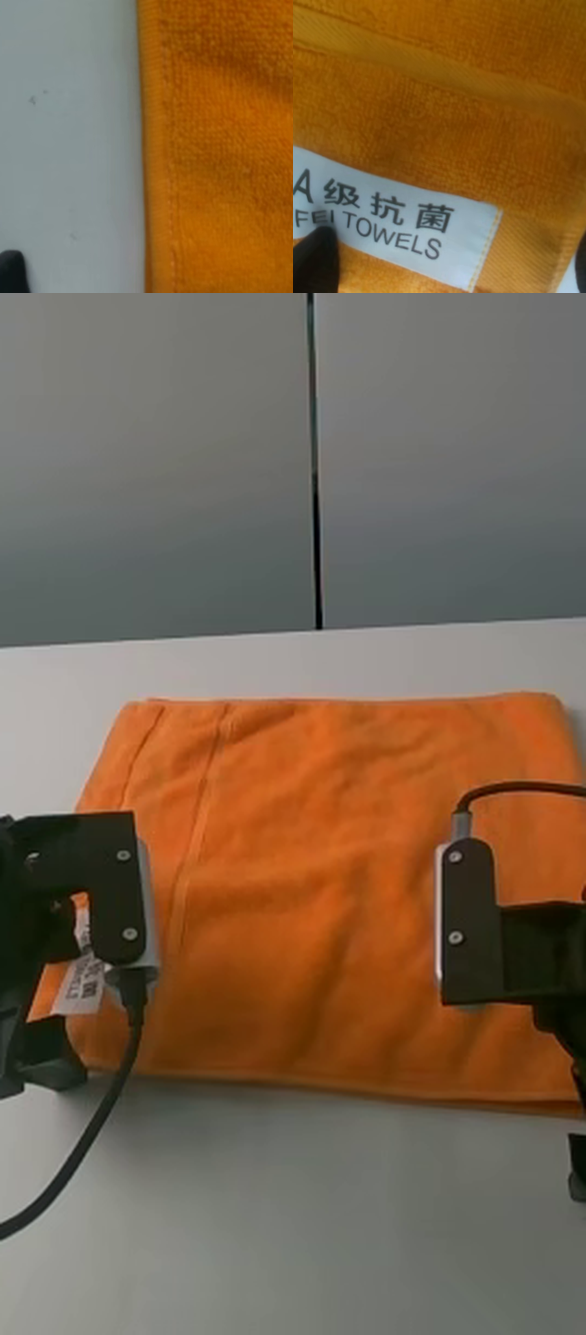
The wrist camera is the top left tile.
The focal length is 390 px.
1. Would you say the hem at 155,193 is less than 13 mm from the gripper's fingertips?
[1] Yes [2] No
2
